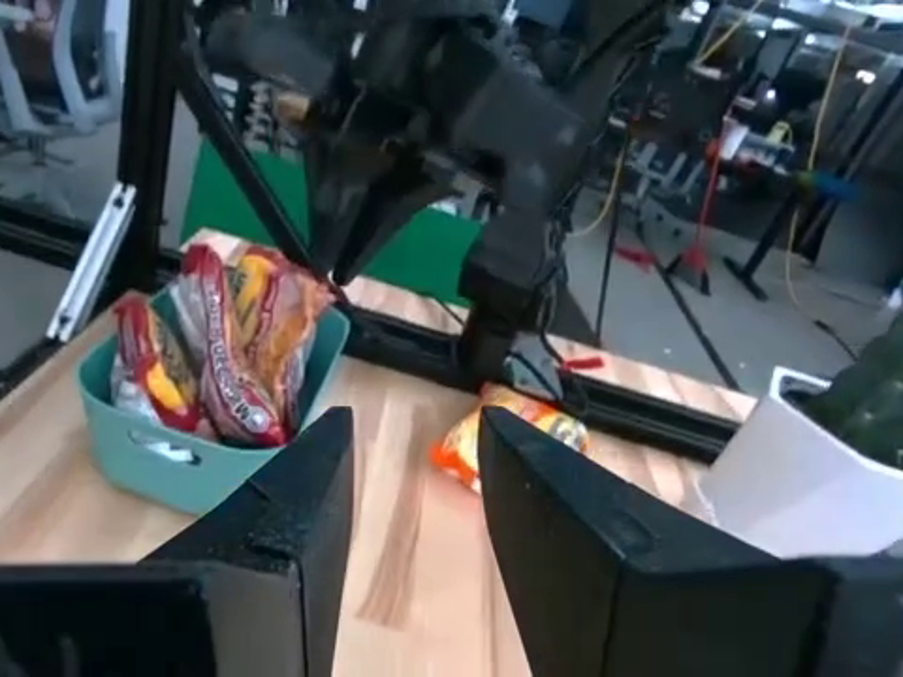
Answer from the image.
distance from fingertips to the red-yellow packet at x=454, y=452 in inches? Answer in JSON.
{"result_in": 15.6}
